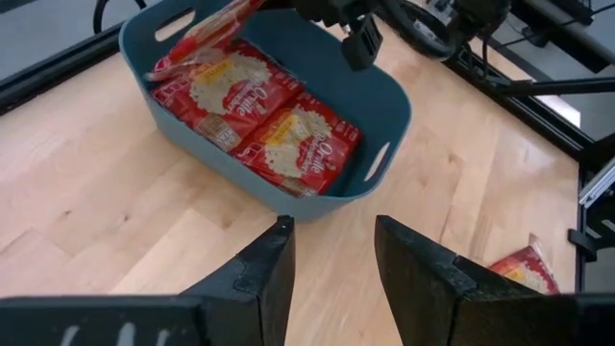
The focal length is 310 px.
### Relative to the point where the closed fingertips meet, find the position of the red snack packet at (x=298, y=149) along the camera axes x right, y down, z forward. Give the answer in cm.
(-2.3, -4.9, 24.2)

